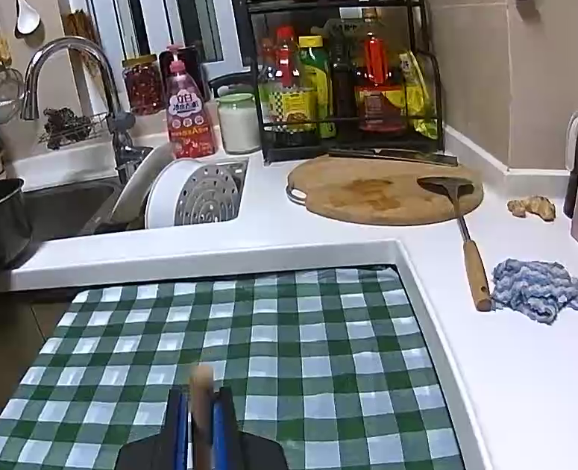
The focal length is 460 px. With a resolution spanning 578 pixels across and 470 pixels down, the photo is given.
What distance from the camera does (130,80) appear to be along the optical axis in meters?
1.071

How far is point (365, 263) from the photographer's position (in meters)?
0.641

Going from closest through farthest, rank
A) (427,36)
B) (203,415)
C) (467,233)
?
1. (203,415)
2. (467,233)
3. (427,36)

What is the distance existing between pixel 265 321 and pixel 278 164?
19.46 inches

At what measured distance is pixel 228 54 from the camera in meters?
1.146

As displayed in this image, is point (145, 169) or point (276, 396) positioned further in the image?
point (145, 169)

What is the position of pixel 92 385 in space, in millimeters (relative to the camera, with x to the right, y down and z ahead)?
(-219, 169, 465)

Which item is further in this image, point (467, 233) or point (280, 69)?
point (280, 69)

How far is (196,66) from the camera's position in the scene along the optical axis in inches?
42.31

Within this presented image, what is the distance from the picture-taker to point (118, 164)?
39.76 inches

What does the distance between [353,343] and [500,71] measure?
0.507 m

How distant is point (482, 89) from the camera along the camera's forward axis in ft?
2.472

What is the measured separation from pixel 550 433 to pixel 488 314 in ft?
0.547

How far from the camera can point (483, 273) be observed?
495 mm

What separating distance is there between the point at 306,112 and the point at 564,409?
77.6 cm

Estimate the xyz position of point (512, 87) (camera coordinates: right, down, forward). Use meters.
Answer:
(0.362, -0.238, 0.641)

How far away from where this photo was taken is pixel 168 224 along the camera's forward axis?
744 mm

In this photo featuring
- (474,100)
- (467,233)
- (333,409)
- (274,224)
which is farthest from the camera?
(474,100)

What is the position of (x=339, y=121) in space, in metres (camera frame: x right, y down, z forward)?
(0.118, -0.250, 0.998)

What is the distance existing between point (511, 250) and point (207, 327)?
42.1 cm

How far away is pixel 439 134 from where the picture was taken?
96.0 cm

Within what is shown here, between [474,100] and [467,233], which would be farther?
[474,100]

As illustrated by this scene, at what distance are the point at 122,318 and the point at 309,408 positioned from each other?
11.71 inches
